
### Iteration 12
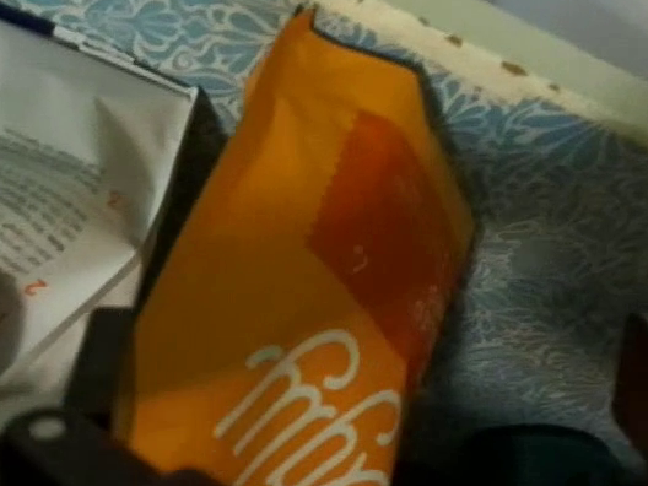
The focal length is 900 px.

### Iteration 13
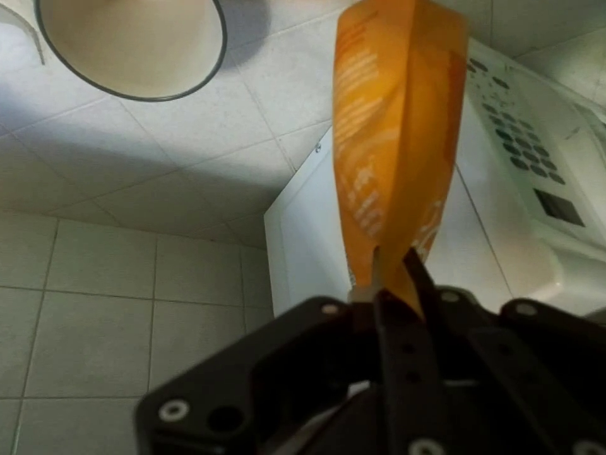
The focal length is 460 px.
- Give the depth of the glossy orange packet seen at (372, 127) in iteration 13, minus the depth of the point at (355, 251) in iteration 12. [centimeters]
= -8.5
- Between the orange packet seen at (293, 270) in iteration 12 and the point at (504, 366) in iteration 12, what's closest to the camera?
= orange packet seen at (293, 270) in iteration 12

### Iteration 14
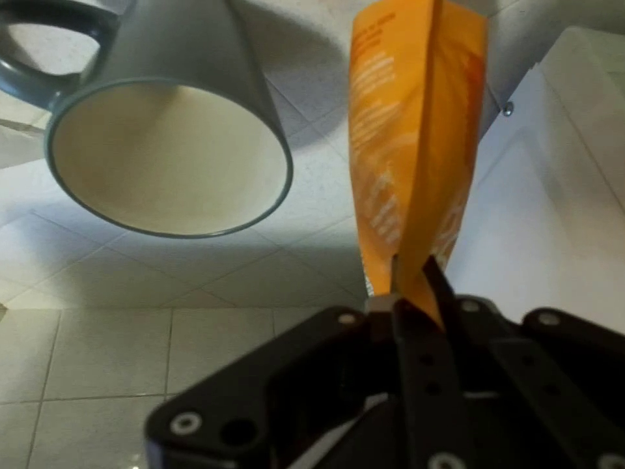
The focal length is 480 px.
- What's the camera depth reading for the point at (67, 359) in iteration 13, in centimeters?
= 45.4
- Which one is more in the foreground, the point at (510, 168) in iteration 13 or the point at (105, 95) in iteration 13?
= point at (510, 168) in iteration 13
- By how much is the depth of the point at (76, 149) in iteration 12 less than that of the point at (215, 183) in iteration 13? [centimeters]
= 30.0
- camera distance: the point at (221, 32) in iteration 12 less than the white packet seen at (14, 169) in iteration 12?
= Nope
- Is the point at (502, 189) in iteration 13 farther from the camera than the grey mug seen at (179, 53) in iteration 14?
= Yep
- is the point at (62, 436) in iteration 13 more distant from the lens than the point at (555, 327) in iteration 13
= Yep
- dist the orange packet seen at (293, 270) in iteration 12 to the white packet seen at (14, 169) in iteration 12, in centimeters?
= 7.1
